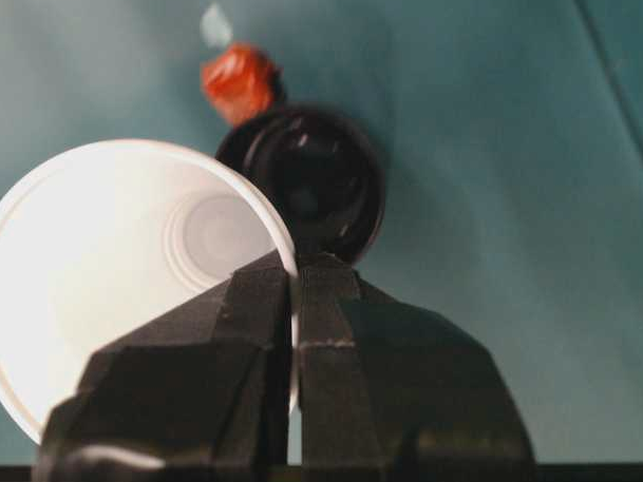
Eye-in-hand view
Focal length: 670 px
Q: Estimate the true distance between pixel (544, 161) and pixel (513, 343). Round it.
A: ~9 cm
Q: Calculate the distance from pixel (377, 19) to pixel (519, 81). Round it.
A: ~7 cm
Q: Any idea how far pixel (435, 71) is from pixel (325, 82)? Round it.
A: ~5 cm
